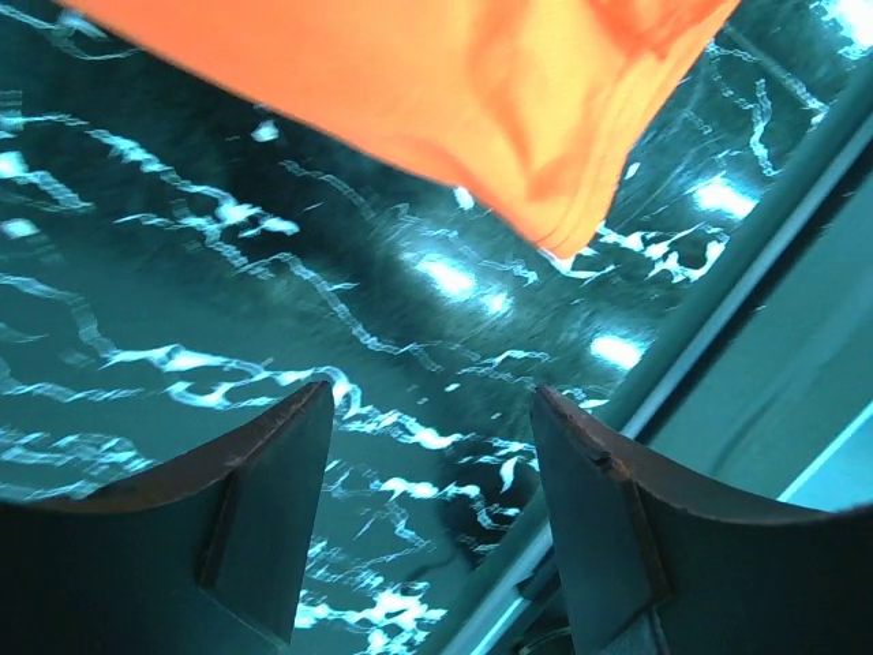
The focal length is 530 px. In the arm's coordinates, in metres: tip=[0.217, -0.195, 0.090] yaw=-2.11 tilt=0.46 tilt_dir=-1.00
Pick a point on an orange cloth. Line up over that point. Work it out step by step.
Orange cloth: pixel (516, 101)
Spot straight below the gripper: (391, 292)
Gap right in the picture ≈ 0.044 m
Gap up in the picture ≈ 0.075 m
Picture right, in the arm's axes = (cos(yaw), sin(yaw)) = (cos(-2.11), sin(-2.11)) = (-0.513, -0.858)
Picture up, in the arm's axes = (-sin(yaw), cos(yaw)) = (0.858, -0.513)
Move = gap right × picture right + gap up × picture up = 0.044 × (-0.513, -0.858) + 0.075 × (0.858, -0.513) = (0.042, -0.076) m
Target = tip + move = (0.217, -0.195) + (0.042, -0.076) = (0.259, -0.271) m
Distance to move = √(0.042² + (-0.076)²) = 0.087 m
Lined up before the move (within 0.02 m)? 0.087 ≥ 0.02, so no
